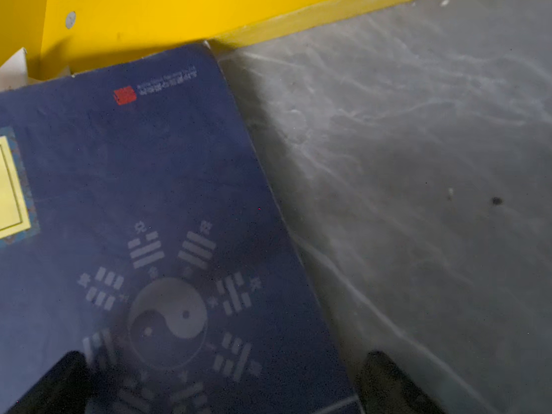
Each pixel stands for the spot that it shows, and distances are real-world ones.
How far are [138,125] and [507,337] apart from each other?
0.388 ft

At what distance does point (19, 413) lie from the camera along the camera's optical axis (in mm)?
66

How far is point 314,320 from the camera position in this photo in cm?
10.7

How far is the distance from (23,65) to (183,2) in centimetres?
8.6

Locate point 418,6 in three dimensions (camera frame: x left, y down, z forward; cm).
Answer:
(-4.2, -5.8, 10.6)

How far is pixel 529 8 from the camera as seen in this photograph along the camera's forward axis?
0.095 m

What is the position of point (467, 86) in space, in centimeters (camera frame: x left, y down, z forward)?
(-5.2, -3.2, 10.1)

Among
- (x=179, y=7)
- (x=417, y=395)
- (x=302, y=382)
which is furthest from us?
(x=179, y=7)

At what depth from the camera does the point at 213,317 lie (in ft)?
0.337

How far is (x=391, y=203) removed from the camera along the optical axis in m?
0.107

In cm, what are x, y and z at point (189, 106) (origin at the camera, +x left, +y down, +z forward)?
(3.1, -3.4, 11.4)

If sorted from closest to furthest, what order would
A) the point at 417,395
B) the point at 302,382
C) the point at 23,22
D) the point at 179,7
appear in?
the point at 417,395, the point at 302,382, the point at 179,7, the point at 23,22

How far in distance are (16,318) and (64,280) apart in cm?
1.6

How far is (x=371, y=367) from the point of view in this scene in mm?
97

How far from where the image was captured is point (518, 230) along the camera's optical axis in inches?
3.75

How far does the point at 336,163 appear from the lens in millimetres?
115

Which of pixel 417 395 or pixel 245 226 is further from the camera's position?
pixel 245 226

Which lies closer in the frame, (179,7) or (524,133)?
(524,133)

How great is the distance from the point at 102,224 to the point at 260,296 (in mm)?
54

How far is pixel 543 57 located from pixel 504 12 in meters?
0.015

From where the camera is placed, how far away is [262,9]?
4.63 inches
